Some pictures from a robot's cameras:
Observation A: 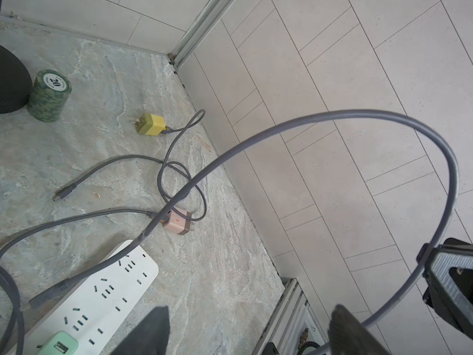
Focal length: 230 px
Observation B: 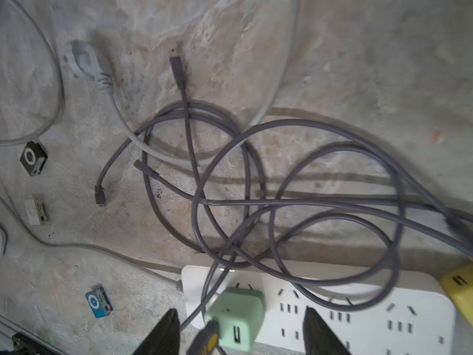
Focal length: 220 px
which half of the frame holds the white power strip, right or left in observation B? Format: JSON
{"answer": "right"}
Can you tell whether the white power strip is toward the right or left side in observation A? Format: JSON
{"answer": "left"}
